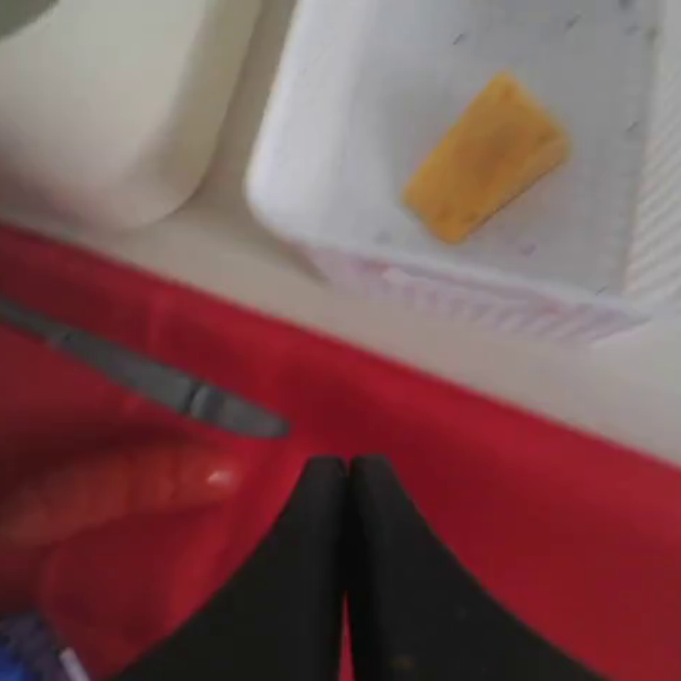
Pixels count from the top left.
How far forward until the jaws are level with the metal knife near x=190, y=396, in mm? 153 mm
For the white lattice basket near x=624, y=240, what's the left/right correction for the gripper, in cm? right 11.6 cm
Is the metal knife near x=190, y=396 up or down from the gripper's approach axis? down
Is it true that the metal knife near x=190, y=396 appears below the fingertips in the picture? no
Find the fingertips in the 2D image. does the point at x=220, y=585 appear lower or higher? lower
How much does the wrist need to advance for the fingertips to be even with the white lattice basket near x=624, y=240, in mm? 179 mm
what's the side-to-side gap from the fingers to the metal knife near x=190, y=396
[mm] left 62 mm
